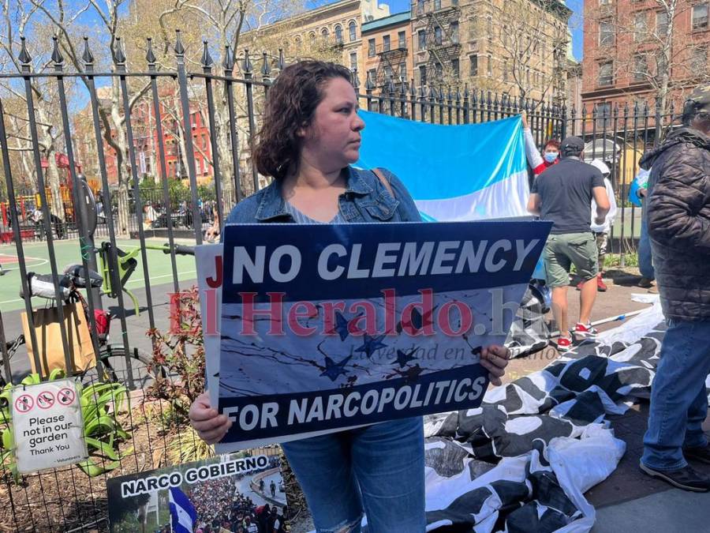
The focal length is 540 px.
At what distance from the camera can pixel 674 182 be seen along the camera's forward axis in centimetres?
254

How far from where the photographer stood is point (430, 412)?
1.50 meters

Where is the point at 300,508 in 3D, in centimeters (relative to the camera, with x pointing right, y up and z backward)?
(-28, -124, -277)

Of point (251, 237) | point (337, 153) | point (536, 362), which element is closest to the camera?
point (251, 237)

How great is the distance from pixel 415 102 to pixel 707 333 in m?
4.07

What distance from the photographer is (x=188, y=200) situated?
3005 cm

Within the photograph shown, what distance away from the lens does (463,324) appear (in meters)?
1.40

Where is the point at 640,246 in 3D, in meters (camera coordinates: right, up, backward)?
(1.71, 0.12, -3.22)

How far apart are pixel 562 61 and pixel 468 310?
102ft

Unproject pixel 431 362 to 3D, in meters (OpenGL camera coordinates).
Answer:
(0.20, -0.25, -1.42)

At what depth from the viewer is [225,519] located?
2.13 m

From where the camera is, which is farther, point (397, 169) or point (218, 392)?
point (397, 169)

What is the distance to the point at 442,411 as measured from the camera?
1499 millimetres

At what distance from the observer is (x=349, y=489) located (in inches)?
65.2

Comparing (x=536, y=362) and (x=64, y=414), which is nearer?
(x=64, y=414)

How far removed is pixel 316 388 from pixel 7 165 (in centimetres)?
288

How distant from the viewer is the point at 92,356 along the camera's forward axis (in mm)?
3979

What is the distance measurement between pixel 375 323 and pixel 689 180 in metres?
2.00

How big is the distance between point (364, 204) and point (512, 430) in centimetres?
224

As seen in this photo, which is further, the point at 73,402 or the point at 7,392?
the point at 7,392

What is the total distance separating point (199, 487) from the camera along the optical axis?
2188mm

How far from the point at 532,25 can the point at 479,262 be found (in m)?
25.9

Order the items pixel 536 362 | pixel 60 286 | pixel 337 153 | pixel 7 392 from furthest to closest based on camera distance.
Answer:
pixel 536 362 > pixel 60 286 > pixel 7 392 > pixel 337 153
